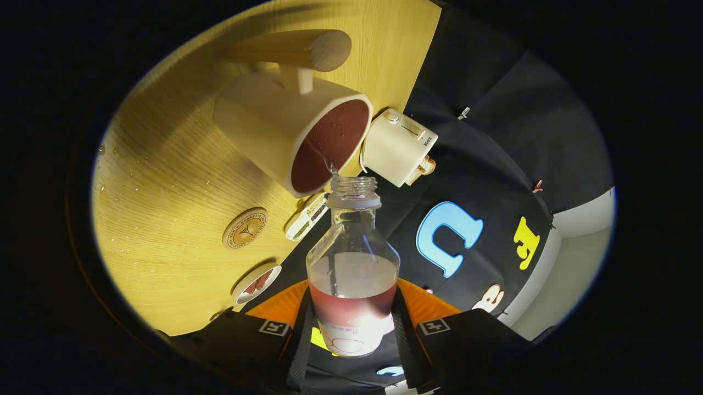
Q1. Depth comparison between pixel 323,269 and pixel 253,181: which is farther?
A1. Pixel 253,181.

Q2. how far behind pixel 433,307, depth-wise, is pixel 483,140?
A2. ~669 millimeters.

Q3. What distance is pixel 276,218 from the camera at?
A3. ~332 millimeters.

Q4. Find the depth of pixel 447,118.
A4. ~774 millimeters.

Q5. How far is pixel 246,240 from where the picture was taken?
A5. ~258 millimeters.

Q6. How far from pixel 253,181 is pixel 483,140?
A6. ~1062 millimeters.

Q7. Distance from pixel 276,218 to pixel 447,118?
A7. ~961 millimeters.

